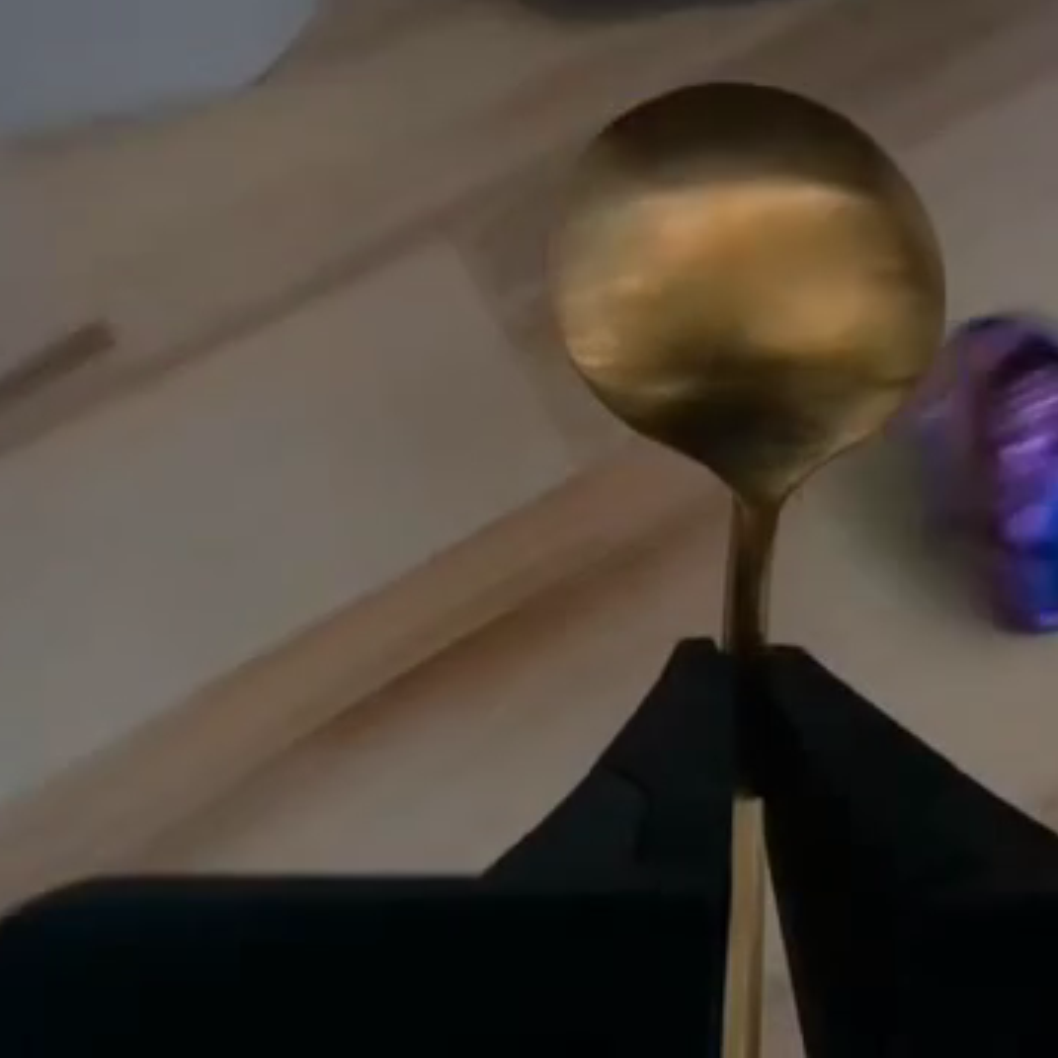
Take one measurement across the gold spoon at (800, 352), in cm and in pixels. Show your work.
Actual size ≈ 3.4 cm
Opposite edges: (638, 432), (941, 284)
Size in pixels = √((941 − 638)² + (432 − 284)²) = 337 px
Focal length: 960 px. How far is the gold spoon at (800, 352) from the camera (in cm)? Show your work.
Distance from the camera = focal length × actual size ÷ size in pixels = 960 × 3.4 ÷ 337 = 9.7 cm
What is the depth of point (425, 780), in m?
0.15
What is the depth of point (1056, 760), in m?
0.18
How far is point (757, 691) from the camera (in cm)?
9.5
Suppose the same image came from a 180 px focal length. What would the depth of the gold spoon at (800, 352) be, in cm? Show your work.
Distance from the camera = focal length × actual size ÷ size in pixels = 180 × 3.4 ÷ 337 = 1.8 cm
